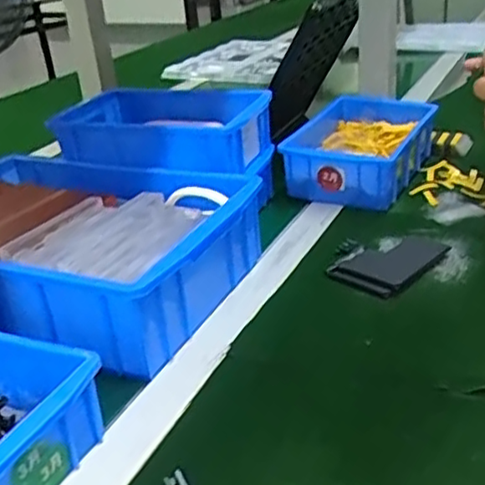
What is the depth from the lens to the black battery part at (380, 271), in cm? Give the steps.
Edges: (334, 279), (448, 245)
Real size across the line of sight ~ 11.2 cm
Size in pixels = sqrt((448 - 334)**2 + (279 - 245)**2) = 119 px
Focal length ~ 670 px
Distance from the camera = focal length * real size / size in pixels = 670 * 11.2 / 119 = 63.1 cm
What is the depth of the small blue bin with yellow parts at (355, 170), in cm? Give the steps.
Edges: (277, 148), (431, 148)
Real size across the line of sight ~ 18.4 cm
Size in pixels = 431 - 277 = 154 px
Distance from the camera = focal length * real size / size in pixels = 670 * 18.4 / 154 = 80.1 cm
